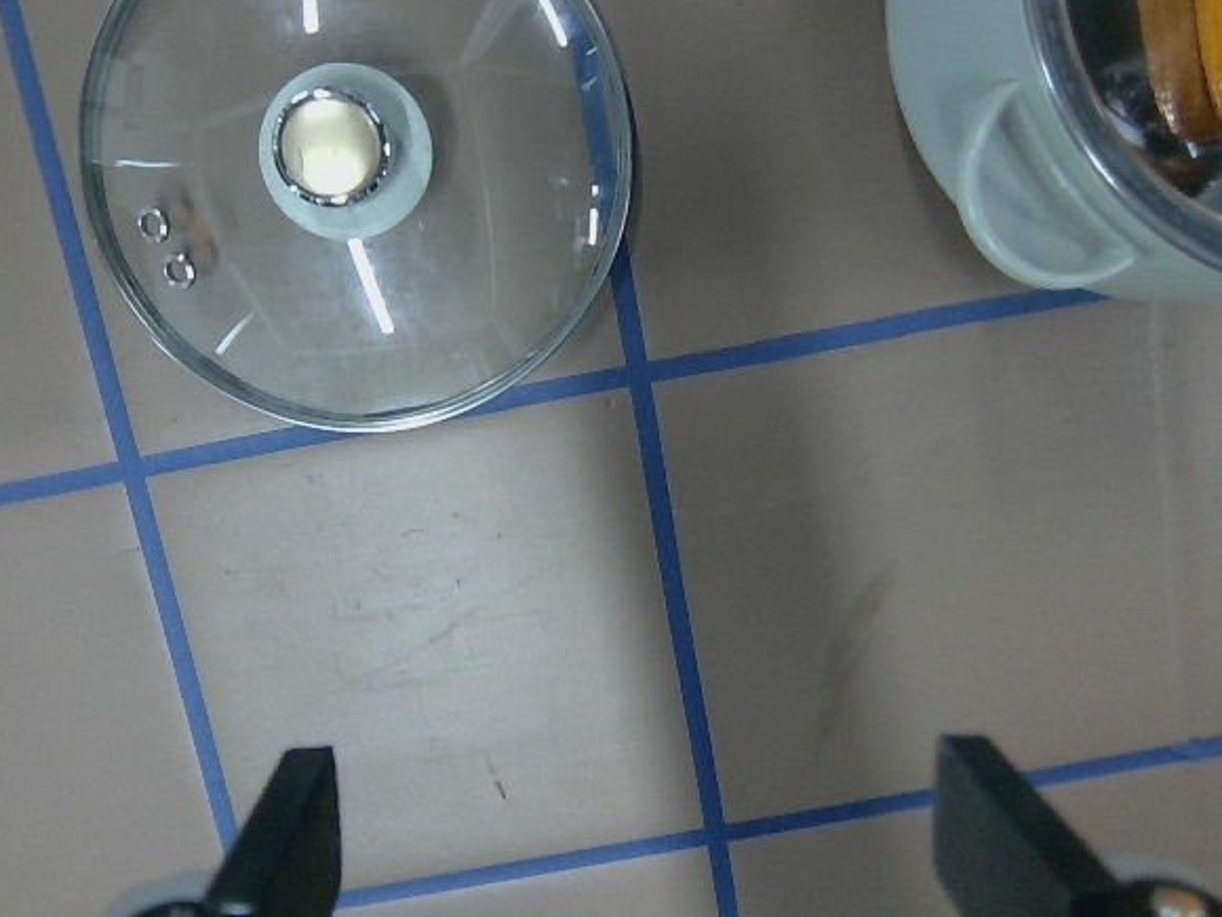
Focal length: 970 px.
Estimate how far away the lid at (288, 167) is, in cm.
42.1
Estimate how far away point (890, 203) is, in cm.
43.6
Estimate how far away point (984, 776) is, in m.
0.130
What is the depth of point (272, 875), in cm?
11.4
